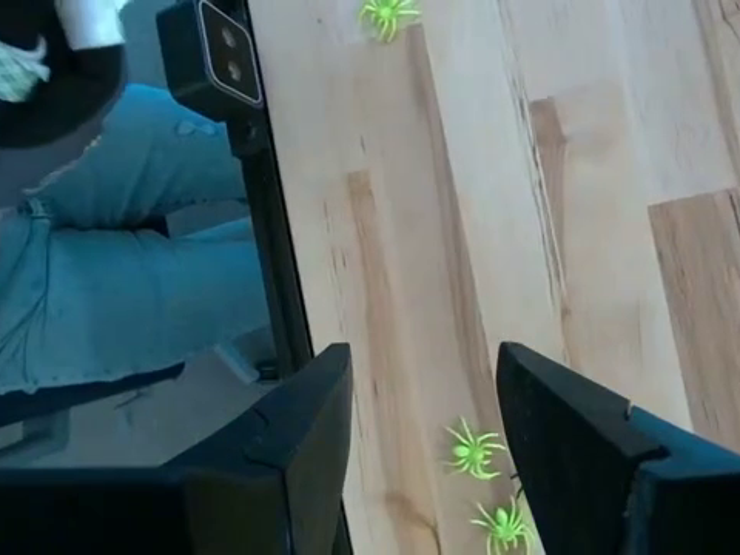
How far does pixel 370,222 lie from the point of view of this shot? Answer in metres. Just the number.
0.273

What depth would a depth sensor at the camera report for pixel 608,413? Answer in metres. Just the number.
0.071

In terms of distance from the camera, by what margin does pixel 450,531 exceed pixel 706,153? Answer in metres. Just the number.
0.036

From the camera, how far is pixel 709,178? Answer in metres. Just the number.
0.229

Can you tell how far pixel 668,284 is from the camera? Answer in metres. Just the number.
0.235

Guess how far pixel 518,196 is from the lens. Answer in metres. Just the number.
0.253

